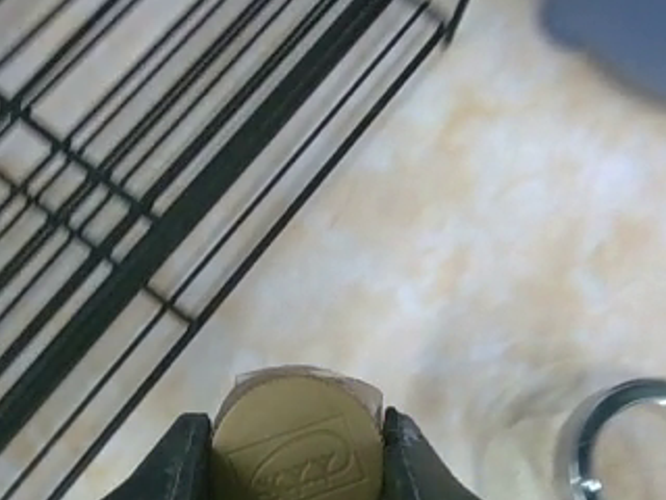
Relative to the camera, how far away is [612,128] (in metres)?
0.46

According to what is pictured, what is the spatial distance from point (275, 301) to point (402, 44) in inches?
6.29

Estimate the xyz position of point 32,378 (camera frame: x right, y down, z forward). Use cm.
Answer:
(-8.3, 3.5, 21.8)

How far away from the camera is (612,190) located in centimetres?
44.4

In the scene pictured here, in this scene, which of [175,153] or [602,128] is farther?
[602,128]

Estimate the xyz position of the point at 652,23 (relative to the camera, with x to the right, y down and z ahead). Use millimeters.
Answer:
(147, -103, 392)

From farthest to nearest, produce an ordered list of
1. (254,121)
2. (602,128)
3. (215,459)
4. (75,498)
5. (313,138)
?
(602,128)
(313,138)
(75,498)
(254,121)
(215,459)

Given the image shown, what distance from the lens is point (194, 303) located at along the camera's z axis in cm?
39.2

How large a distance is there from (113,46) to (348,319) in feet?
0.62

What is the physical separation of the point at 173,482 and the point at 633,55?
38.2cm

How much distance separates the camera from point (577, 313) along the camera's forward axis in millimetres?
418

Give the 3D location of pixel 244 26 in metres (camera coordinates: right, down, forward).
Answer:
(-0.048, -0.118, 0.443)

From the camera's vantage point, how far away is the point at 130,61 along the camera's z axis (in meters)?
0.43

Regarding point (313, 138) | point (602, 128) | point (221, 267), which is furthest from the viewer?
point (602, 128)

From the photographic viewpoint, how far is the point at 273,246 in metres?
0.41

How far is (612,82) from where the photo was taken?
466mm

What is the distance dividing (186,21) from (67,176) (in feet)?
0.35

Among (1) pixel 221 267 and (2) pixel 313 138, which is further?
(2) pixel 313 138

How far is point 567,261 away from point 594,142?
2.80 inches

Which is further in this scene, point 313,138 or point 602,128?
point 602,128

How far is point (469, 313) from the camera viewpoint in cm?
41.1

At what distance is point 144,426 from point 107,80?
0.18m

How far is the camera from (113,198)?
15.89 inches
